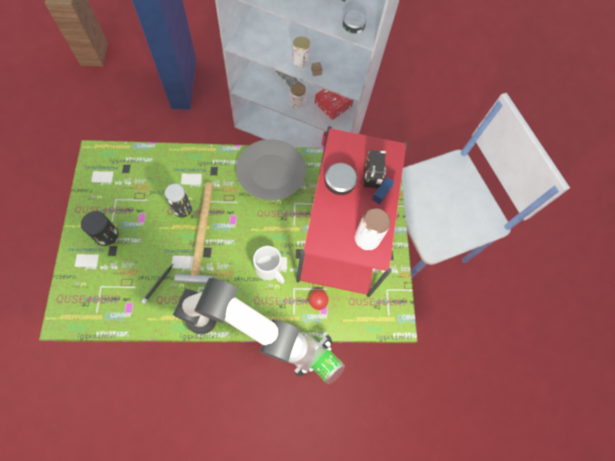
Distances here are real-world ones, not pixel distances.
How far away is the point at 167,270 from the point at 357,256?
59.9 cm

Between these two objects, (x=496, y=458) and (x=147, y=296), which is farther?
(x=496, y=458)

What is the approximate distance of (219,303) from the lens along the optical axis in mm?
883

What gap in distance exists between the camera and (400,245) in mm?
1442

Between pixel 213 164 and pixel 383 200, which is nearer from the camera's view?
pixel 383 200

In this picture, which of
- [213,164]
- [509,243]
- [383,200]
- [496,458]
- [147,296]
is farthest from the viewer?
[509,243]

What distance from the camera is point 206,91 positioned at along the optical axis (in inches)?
101.75

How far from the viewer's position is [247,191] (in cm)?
145.4

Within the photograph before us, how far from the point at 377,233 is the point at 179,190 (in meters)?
0.631

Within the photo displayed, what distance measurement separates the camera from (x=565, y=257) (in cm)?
233.9

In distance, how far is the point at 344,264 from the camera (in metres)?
1.391

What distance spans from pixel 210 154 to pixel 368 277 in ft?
2.229

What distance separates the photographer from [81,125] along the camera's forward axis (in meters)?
2.446

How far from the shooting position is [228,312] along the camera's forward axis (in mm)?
900

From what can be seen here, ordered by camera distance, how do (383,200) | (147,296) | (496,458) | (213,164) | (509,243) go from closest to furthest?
(383,200), (147,296), (213,164), (496,458), (509,243)

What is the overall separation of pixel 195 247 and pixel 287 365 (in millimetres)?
922

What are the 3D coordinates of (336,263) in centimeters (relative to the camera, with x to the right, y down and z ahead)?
(9.0, 10.2, 139.1)

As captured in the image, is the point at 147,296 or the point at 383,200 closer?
the point at 383,200

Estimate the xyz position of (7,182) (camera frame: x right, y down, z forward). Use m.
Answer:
(-1.553, -0.249, 2.295)

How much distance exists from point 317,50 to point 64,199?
1473 millimetres

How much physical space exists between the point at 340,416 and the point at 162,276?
111.2 centimetres

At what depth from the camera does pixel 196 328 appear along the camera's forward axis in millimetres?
1270

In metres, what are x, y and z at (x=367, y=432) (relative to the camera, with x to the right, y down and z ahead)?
(0.264, 0.895, 1.967)
